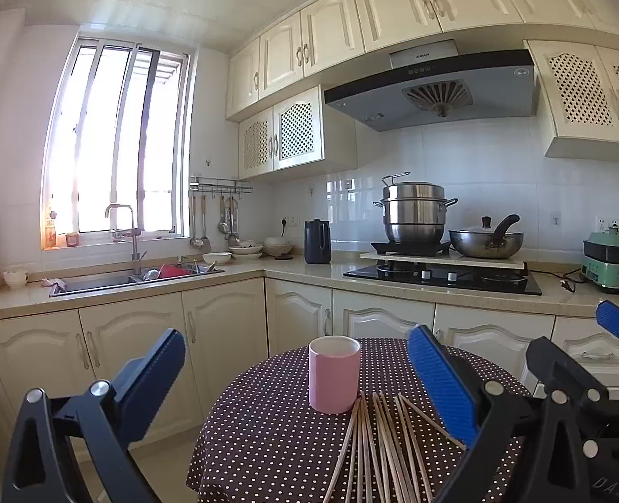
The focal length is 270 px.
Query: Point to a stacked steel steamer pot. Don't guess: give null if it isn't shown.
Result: (414, 211)
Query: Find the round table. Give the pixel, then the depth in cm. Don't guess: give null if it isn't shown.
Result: (249, 457), 26.8 centimetres
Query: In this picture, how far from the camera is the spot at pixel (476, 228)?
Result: roughly 84.8 centimetres
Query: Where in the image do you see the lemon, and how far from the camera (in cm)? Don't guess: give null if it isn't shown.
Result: null
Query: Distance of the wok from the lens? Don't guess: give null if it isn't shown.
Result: roughly 75.1 centimetres
